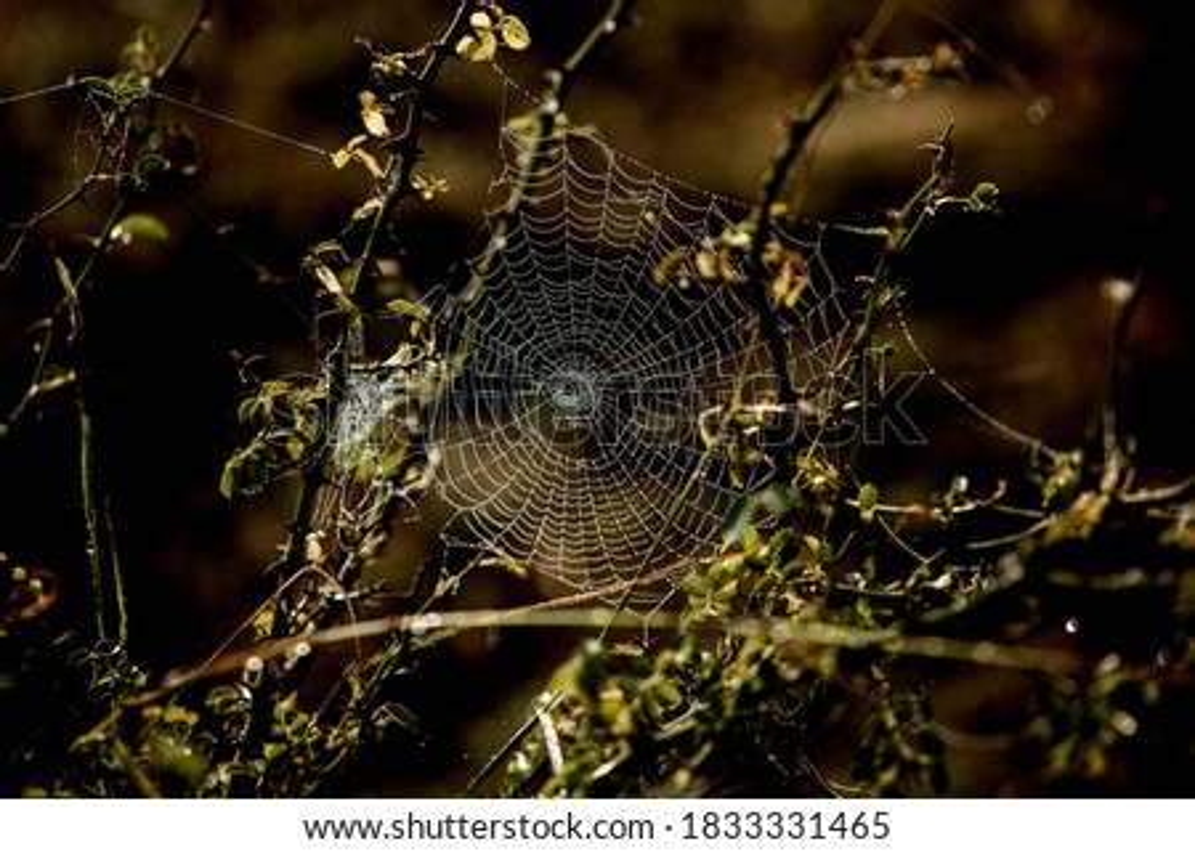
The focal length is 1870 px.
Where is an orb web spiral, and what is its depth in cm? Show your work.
Position in the image: (609, 372)
Opposite edges: (561, 579), (651, 171)
Size in pixels = √((651 - 561)² + (579 - 171)²) = 418 px
Real size ≈ 22.0 cm
Depth = focal length × real size / size in pixels = 1870 × 22.0 / 418 = 98.4 cm
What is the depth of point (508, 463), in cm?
100.0
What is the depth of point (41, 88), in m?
1.042
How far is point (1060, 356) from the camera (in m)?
1.063
